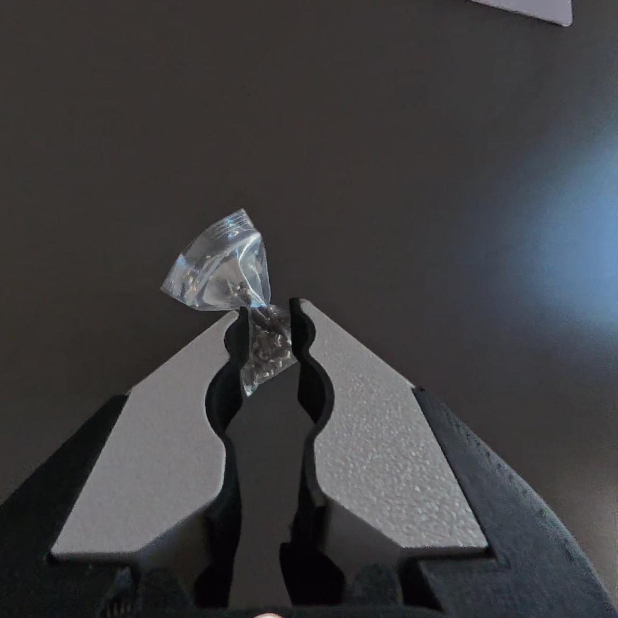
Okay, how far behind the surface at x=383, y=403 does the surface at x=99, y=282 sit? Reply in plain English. The extra depth of the surface at x=99, y=282 over the surface at x=383, y=403 is 1.8 inches.
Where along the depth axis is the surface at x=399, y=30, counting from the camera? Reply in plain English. Seen from the camera, the surface at x=399, y=30 lies at a depth of 7.8 inches.
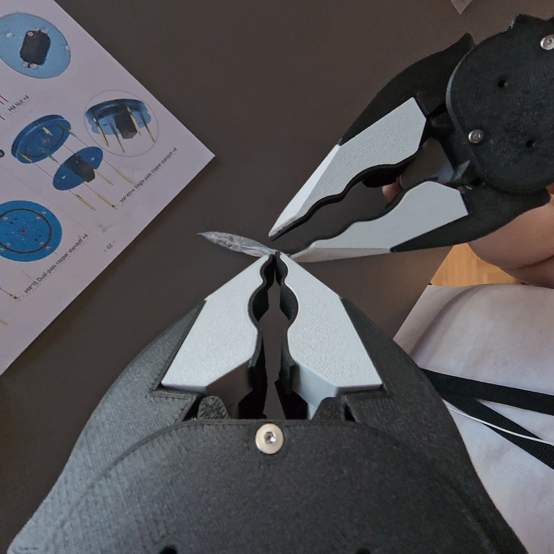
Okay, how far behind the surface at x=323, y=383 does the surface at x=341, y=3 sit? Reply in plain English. The extra depth of the surface at x=341, y=3 over the surface at x=323, y=383 is 6.1 inches.
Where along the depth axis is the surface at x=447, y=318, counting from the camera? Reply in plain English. Seen from the camera, the surface at x=447, y=318 lies at a depth of 10.5 inches.
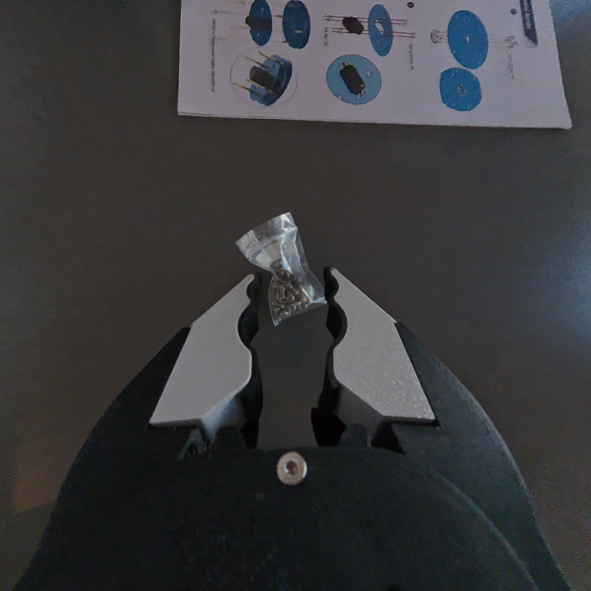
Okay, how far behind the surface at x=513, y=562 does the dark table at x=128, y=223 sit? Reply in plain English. The extra depth of the dark table at x=128, y=223 over the surface at x=513, y=562 is 4.6 inches.
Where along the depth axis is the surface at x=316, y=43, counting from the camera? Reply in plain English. Seen from the camera, the surface at x=316, y=43 lies at a depth of 7.1 inches.
